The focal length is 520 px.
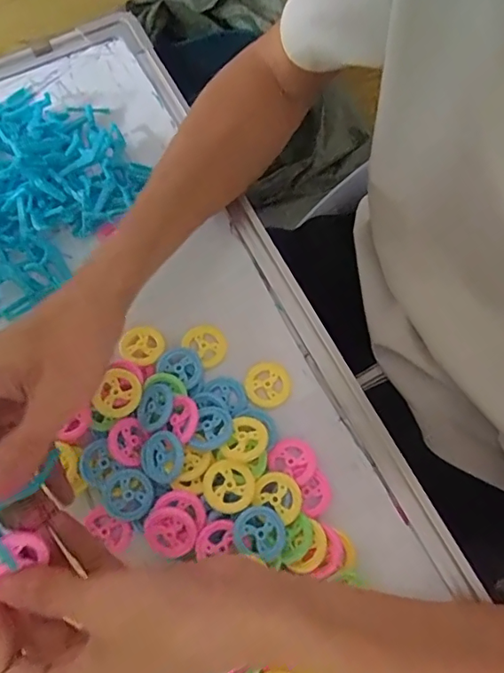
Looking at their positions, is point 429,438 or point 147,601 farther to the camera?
point 429,438

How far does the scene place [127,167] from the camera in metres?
0.385

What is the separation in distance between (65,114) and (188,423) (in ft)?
0.882

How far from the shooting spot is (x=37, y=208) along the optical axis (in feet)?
1.229

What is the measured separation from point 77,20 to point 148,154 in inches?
38.85

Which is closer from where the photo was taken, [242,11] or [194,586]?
[194,586]

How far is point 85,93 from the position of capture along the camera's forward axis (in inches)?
16.88

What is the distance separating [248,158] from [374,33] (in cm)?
10.6

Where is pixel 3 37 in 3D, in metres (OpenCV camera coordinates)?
(-0.507, -0.611, 1.065)

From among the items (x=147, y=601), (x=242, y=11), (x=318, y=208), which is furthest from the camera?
(x=242, y=11)

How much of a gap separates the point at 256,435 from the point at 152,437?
0.062 metres

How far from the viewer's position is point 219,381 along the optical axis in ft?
1.112

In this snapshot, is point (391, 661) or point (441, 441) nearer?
point (391, 661)

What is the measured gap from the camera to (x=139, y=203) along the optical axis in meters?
0.305

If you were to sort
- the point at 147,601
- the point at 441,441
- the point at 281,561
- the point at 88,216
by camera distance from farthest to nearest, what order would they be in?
the point at 441,441
the point at 88,216
the point at 281,561
the point at 147,601

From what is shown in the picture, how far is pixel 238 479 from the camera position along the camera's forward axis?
0.304m

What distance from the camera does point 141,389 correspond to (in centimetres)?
32.4

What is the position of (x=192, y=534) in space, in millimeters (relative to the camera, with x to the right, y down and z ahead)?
(-33, 111, 294)

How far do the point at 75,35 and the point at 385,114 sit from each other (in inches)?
11.18

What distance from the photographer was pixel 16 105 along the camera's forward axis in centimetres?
42.0

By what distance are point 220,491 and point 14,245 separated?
0.226 metres

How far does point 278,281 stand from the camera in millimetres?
413

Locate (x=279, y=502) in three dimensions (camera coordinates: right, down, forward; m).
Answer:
(0.016, 0.096, 0.302)
